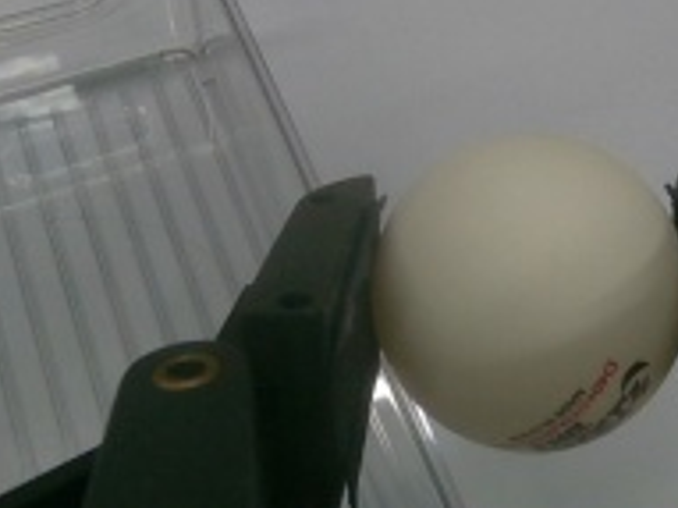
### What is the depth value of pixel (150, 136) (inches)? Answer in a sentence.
Pixel (150, 136) sits 9.5 inches from the camera.

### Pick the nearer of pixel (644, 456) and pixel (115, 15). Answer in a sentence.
In the comparison between pixel (644, 456) and pixel (115, 15), the closer to the camera is pixel (644, 456).

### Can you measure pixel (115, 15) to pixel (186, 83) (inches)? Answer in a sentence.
Going straight from pixel (115, 15) to pixel (186, 83) covers 1.4 inches.

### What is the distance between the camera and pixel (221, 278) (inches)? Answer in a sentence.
The distance between the lens and pixel (221, 278) is 8.9 inches.

